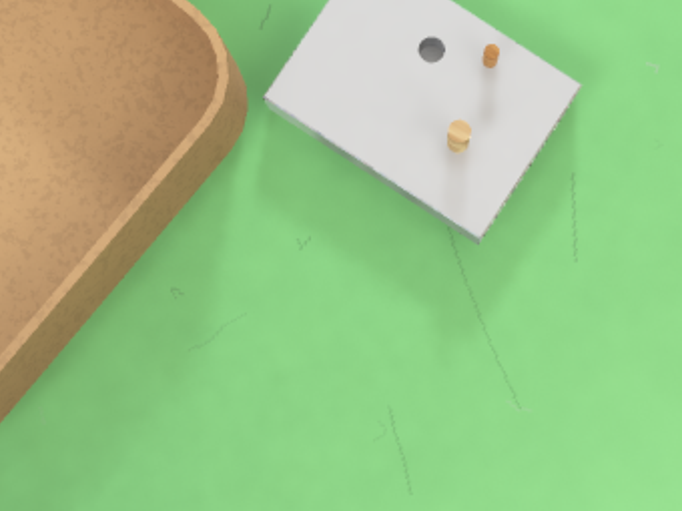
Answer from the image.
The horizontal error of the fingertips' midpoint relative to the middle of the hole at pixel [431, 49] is 4.7in.
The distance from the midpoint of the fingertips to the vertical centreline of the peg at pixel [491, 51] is 4.6in.
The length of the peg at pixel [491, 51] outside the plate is 0.3in.
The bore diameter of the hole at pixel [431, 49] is 0.3in.
